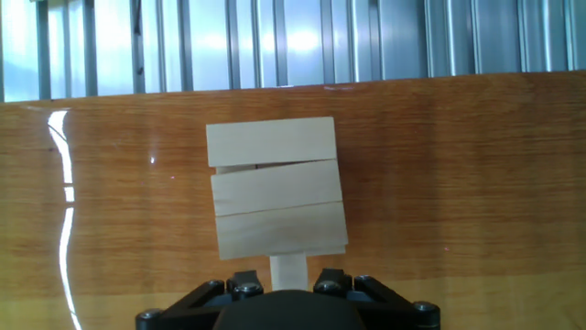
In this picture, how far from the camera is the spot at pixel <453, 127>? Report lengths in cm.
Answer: Around 34.0 cm.
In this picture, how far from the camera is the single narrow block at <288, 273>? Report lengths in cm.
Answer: Around 28.2 cm.
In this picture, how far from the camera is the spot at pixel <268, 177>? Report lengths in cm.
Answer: Around 24.2 cm.
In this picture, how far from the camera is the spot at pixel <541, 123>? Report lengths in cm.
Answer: Around 34.0 cm.
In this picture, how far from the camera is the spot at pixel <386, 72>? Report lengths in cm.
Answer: Around 34.5 cm.
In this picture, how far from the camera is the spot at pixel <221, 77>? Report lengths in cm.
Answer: Around 34.7 cm.
